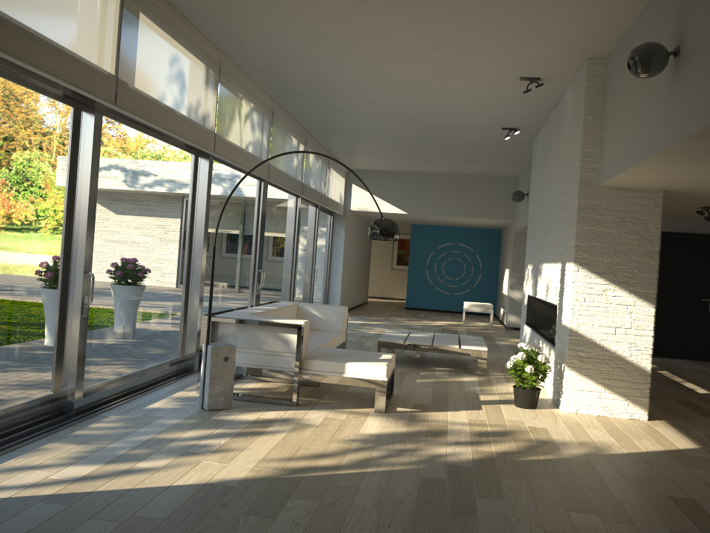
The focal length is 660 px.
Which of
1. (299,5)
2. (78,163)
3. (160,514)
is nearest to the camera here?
(160,514)

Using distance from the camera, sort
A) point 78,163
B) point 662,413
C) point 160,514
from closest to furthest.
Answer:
point 160,514 → point 78,163 → point 662,413

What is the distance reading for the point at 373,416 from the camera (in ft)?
16.7

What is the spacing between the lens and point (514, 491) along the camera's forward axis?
358cm

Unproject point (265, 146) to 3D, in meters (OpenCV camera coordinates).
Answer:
(-1.08, -1.44, 7.91)

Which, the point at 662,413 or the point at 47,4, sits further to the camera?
the point at 662,413

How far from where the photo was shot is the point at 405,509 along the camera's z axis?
320cm

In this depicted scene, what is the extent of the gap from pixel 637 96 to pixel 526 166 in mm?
7223

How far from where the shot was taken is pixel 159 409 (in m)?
4.79

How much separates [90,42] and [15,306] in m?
1.68

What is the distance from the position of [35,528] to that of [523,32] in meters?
4.64

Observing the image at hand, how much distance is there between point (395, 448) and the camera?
4.23 m

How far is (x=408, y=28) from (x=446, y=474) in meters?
3.42

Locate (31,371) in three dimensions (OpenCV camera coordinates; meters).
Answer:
(-2.03, 0.66, 4.14)

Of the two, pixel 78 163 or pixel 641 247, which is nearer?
pixel 78 163

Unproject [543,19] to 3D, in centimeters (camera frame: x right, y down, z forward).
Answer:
(139, -183, 489)

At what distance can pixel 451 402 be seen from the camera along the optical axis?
228 inches

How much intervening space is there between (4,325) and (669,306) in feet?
31.2

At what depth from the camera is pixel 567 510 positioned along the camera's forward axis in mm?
3360

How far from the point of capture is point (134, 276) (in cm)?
520

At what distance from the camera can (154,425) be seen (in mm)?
4351

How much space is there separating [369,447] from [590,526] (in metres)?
1.47

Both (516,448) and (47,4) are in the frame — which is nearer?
(47,4)
